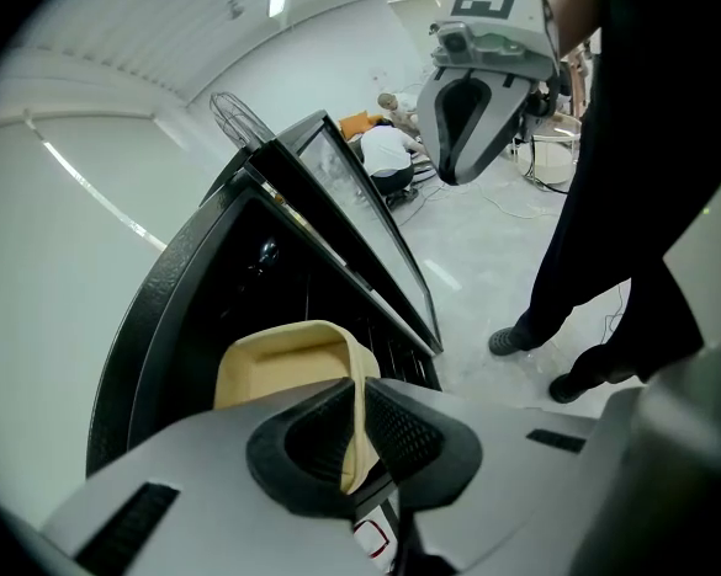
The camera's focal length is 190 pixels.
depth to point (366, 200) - 590 millimetres
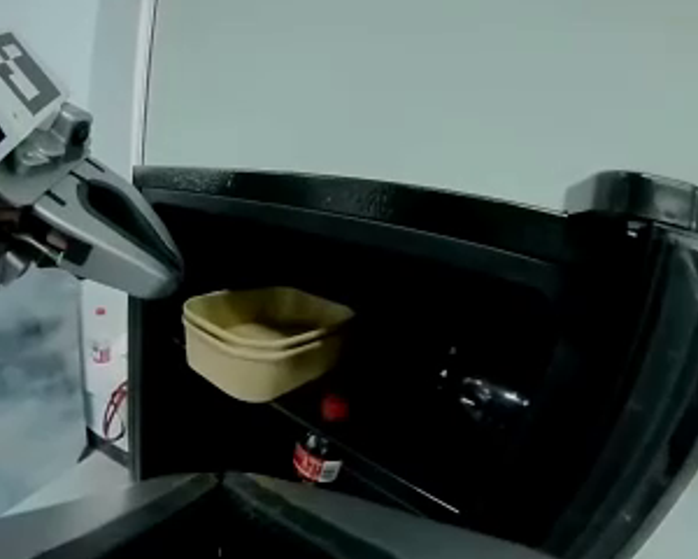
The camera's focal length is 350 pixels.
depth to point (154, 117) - 1030 millimetres
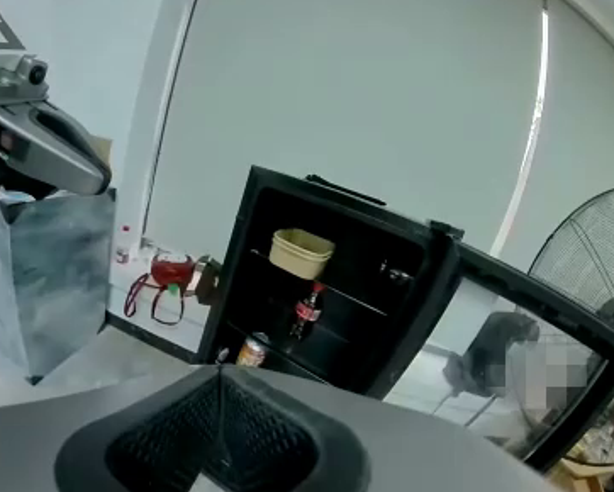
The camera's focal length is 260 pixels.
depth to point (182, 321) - 1100 millimetres
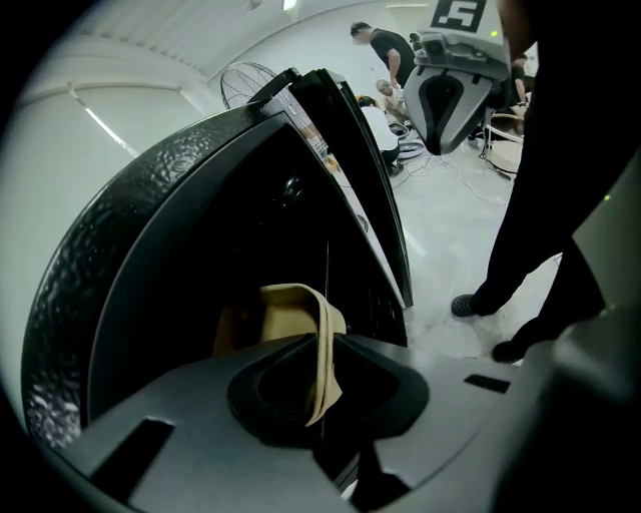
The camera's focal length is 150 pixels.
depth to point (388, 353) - 67 millimetres
